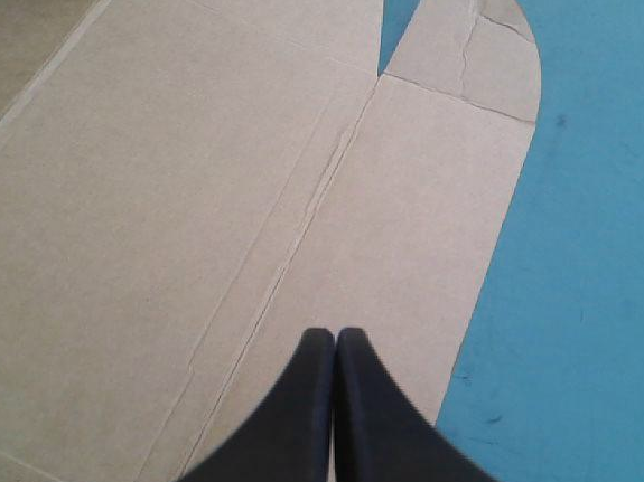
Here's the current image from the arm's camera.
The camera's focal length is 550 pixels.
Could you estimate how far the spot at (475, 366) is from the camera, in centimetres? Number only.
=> 27.4
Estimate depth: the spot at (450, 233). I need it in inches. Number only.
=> 11.9
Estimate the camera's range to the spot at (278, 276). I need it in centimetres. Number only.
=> 28.9
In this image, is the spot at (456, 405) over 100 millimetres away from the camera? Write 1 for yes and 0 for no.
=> 1
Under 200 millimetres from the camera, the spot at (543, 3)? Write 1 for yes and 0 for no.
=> 0
